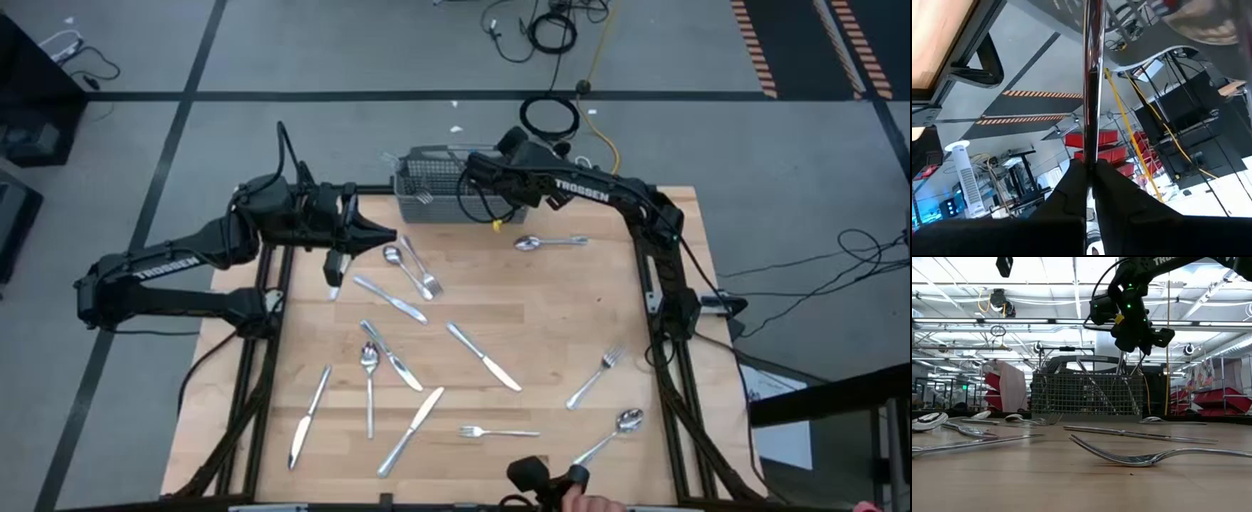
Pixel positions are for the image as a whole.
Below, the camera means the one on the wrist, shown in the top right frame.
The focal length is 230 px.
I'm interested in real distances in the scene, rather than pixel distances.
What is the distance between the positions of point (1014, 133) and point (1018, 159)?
1.011m

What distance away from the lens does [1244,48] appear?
0.098 metres

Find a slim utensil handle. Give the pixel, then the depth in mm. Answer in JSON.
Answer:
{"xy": [1091, 78], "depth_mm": 81}

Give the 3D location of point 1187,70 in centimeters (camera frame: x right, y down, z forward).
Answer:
(109.6, -59.0, 248.7)

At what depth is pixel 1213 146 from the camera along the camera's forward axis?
7.200 ft

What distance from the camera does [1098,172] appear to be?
0.090 meters

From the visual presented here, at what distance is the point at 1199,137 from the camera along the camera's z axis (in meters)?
2.263

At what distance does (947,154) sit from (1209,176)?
2.918 meters

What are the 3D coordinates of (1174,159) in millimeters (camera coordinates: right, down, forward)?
(899, 317, 2315)

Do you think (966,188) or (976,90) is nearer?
(976,90)

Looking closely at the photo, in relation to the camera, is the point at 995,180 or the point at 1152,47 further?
the point at 995,180

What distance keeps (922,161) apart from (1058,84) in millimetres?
1406

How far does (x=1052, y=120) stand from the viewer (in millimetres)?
3319

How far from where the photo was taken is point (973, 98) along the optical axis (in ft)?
6.230

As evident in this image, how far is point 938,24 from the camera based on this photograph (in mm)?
232

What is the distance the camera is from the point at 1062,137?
12.065 feet

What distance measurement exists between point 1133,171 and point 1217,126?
5.576 feet
